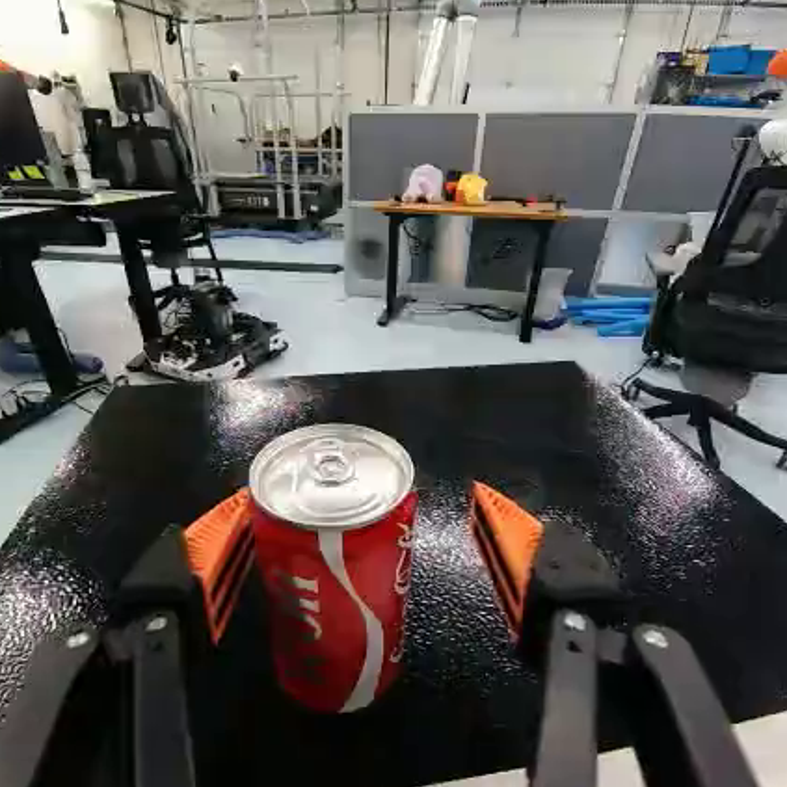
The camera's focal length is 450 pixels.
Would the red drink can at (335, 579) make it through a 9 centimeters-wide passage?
Yes
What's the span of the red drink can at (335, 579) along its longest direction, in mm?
114
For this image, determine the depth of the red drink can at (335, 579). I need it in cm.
13.7
